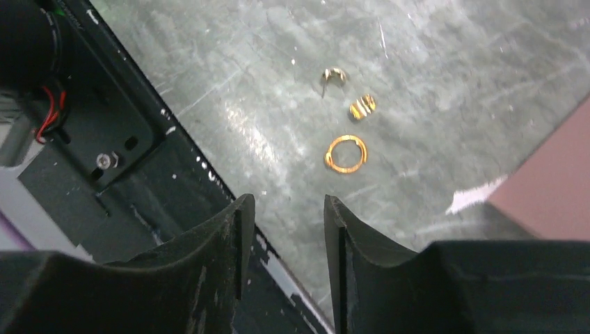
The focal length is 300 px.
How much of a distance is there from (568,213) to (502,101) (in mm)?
72

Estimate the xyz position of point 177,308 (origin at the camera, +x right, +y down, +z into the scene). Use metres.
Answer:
(-0.028, 0.032, 0.067)

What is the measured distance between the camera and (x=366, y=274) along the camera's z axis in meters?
0.068

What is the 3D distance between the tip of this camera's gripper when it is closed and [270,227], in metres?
0.054

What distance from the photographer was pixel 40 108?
0.195 metres

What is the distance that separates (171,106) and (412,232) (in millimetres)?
170

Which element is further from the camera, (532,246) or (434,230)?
(434,230)

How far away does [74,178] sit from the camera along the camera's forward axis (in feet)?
0.686

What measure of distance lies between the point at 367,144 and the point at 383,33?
0.061 metres

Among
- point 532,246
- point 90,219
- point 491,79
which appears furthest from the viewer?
point 90,219

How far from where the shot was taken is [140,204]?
0.207 meters

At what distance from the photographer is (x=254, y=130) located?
18.7cm

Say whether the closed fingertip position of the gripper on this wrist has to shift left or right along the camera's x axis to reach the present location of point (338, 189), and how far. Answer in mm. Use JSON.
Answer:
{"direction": "right", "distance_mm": 29}

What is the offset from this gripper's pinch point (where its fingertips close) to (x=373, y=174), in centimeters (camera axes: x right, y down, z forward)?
(4.9, -1.3, 3.1)

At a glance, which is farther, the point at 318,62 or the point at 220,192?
the point at 220,192

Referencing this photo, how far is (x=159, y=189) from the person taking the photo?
20.4cm

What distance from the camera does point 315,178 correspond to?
0.186 metres

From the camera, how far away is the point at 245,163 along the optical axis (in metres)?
0.192

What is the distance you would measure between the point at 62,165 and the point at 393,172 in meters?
0.224

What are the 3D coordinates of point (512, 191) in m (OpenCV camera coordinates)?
(0.119, 0.015, 0.167)

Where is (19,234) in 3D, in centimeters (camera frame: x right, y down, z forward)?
(-21.2, 5.2, 22.5)

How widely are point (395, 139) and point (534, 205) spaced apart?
0.085 meters

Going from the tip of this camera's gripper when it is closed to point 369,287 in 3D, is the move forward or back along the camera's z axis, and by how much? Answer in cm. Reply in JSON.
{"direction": "back", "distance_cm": 8.4}

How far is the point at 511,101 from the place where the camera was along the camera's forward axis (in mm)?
160

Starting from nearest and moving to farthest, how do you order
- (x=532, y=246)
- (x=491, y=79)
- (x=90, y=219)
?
(x=532, y=246) < (x=491, y=79) < (x=90, y=219)

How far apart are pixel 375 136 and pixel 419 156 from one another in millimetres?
28

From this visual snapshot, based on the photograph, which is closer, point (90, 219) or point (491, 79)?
point (491, 79)
